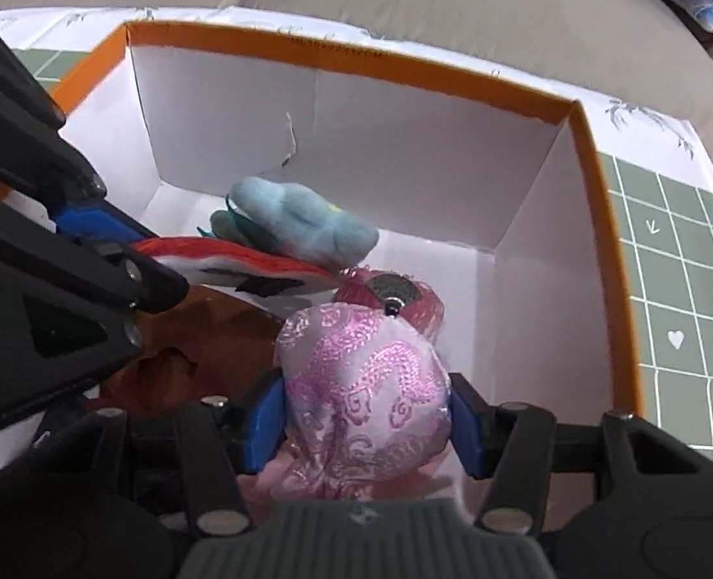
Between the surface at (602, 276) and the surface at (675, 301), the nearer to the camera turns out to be the surface at (602, 276).
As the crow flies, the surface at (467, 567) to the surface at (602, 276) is 11.5cm.
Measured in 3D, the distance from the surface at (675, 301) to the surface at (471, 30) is 33.6cm.
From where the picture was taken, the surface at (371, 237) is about 17.5cm away.
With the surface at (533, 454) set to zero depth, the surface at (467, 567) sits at -3.0cm.
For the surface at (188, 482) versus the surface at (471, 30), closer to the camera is the surface at (188, 482).
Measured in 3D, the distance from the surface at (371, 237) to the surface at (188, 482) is 12.1cm.
